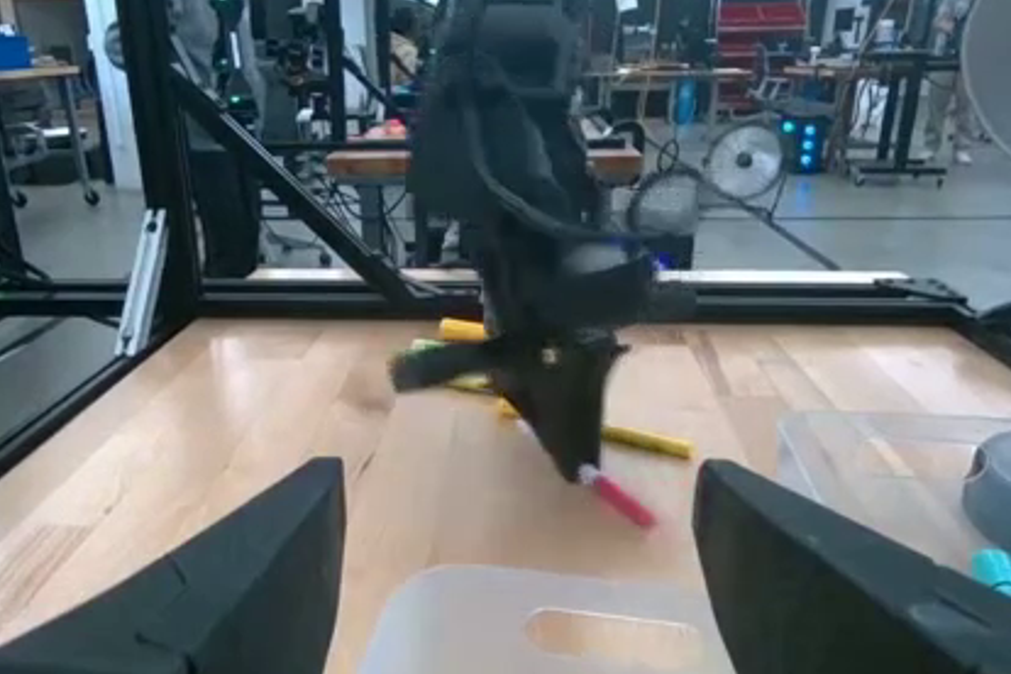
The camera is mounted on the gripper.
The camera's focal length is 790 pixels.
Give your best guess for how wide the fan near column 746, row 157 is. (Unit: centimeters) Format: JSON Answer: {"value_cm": 35.5}
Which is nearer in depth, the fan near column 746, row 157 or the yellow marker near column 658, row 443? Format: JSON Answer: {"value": "yellow marker"}
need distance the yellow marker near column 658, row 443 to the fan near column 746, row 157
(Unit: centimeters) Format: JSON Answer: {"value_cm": 352.9}
